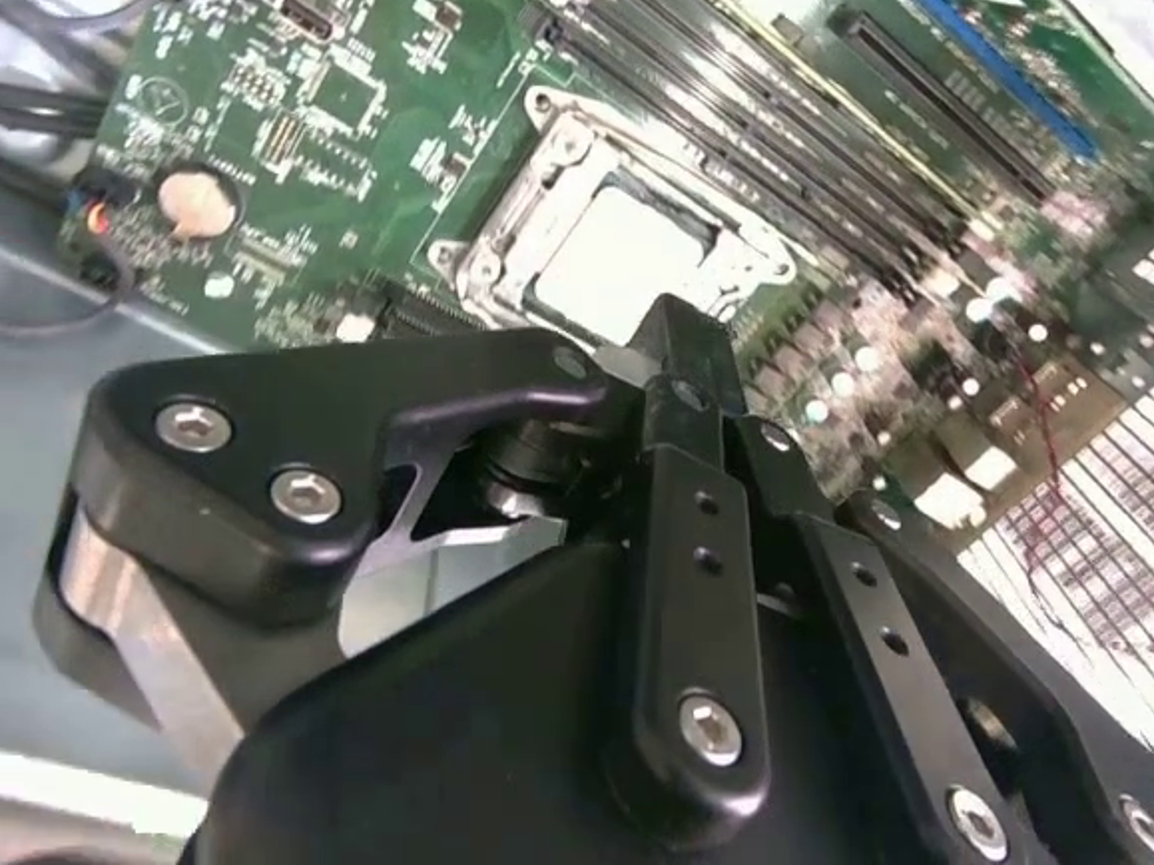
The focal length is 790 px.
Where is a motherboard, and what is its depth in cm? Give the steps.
Position in the image: (840, 128)
Opposite edges: (148, 21), (1097, 252)
Apparent size = sqrt((1097 - 148)**2 + (252 - 21)**2) = 977 px
True size ~ 30.3 cm
Distance from the camera = focal length * true size / apparent size = 790 * 30.3 / 977 = 24.5 cm
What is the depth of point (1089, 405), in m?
0.277
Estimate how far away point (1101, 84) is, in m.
0.182
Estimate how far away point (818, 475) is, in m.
0.315
